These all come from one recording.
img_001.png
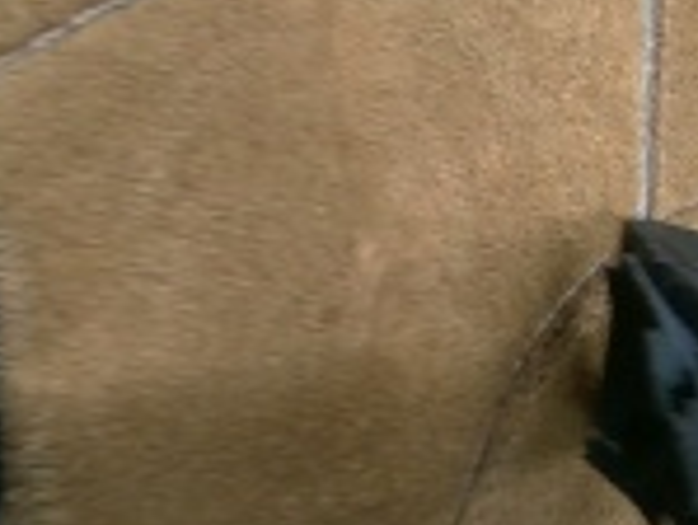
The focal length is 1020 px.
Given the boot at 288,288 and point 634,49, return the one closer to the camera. the boot at 288,288
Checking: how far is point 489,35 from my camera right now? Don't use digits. twelve centimetres
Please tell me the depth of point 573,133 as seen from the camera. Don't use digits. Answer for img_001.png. twelve centimetres
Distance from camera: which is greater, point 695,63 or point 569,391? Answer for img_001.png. point 695,63
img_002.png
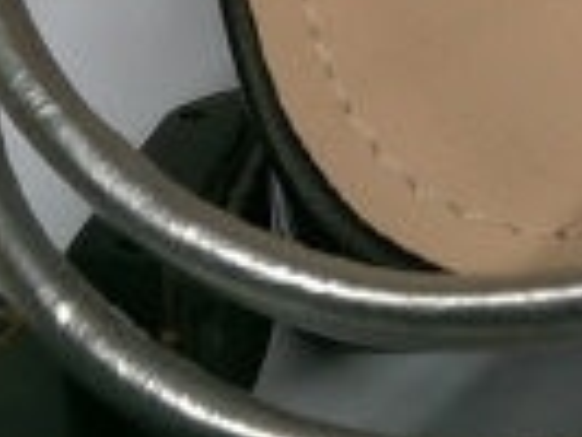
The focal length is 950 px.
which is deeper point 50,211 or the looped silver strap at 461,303 point 50,211
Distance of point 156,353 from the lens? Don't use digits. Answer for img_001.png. eight centimetres
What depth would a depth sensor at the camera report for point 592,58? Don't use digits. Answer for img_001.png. thirteen centimetres
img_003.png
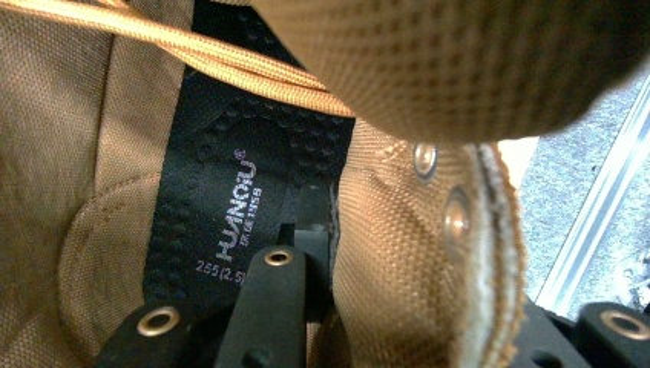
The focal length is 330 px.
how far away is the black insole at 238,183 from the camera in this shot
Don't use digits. fourteen centimetres
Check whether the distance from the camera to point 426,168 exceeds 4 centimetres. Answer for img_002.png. yes
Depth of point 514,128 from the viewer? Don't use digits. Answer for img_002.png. seven centimetres
